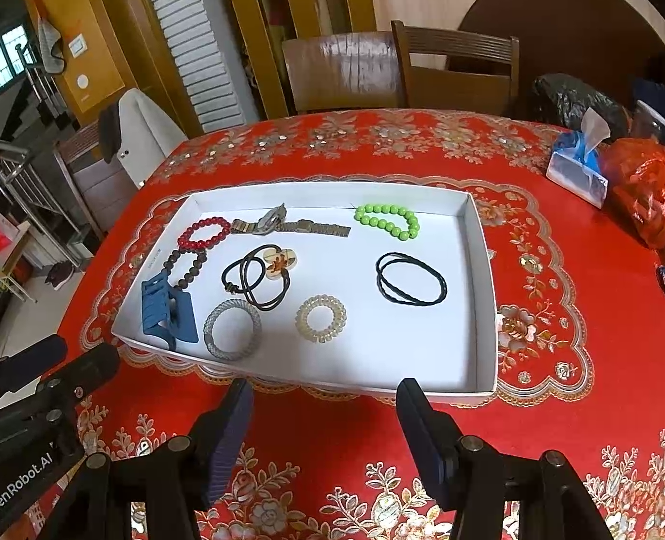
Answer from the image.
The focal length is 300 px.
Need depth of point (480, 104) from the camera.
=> Roughly 738 millimeters.
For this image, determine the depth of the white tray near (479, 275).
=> Roughly 237 millimeters.
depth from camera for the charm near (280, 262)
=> Roughly 281 millimeters.
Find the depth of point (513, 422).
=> Roughly 170 millimeters.
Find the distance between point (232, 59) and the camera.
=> Roughly 861 millimeters.
